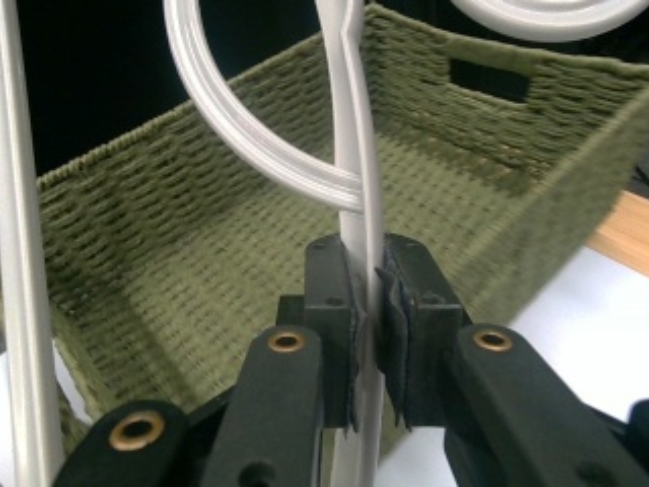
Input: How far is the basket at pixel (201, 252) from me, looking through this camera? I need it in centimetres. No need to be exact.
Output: 39
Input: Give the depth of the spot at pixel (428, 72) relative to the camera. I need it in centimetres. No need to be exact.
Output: 41
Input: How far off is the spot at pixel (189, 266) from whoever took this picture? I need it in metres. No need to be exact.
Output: 0.38
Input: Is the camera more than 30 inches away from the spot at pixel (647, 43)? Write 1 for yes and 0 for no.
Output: 1
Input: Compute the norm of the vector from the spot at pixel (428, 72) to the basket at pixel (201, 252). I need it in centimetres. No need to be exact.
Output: 27
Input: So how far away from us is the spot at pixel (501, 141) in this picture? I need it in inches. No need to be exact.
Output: 15
